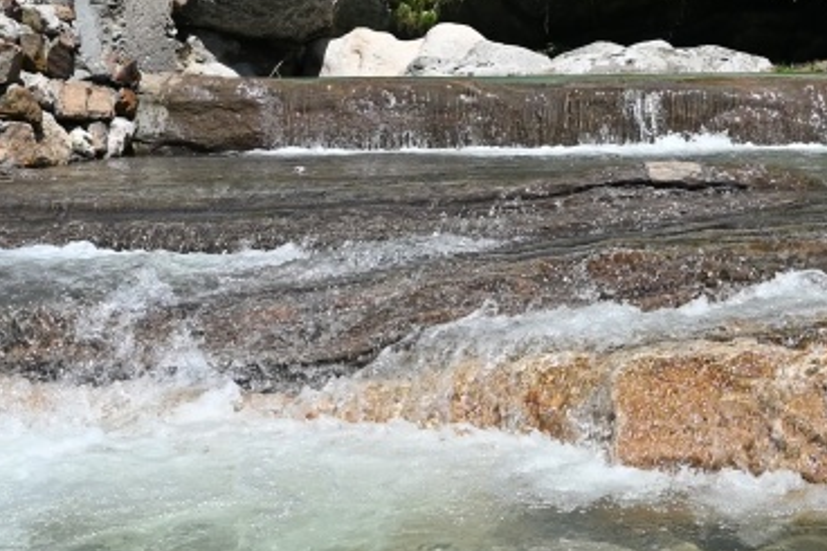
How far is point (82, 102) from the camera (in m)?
7.965
